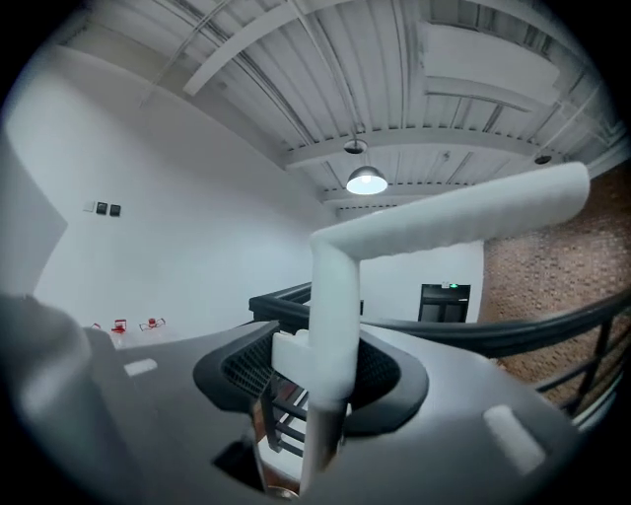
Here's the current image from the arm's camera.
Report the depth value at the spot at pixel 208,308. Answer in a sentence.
The spot at pixel 208,308 sits 1.486 m from the camera.
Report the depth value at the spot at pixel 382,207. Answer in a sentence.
The spot at pixel 382,207 sits 5.229 m from the camera.
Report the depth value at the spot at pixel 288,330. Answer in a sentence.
The spot at pixel 288,330 sits 0.377 m from the camera.
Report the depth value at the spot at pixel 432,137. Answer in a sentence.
The spot at pixel 432,137 sits 1.477 m from the camera.
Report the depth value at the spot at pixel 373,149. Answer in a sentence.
The spot at pixel 373,149 sits 1.916 m from the camera.
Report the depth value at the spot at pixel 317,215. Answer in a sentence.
The spot at pixel 317,215 sits 4.036 m from the camera.
